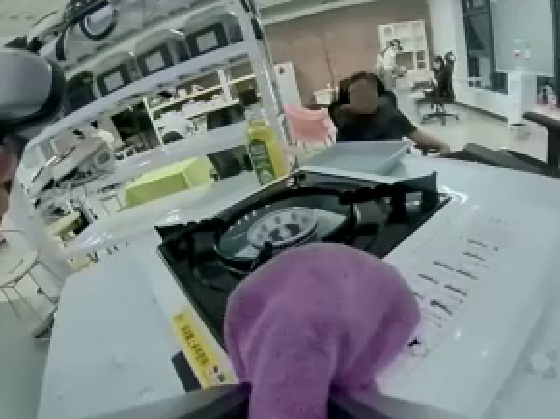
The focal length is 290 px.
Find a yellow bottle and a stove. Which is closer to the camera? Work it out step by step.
Yellow bottle: pixel (267, 155), depth ≈ 47.7 cm
Stove: pixel (211, 255), depth ≈ 25.6 cm
Depths: 25.6 < 47.7
Closer: stove
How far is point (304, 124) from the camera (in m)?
4.226
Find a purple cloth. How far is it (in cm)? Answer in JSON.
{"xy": [323, 317], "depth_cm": 9.9}
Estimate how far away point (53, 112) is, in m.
0.100
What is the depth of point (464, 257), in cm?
16.6
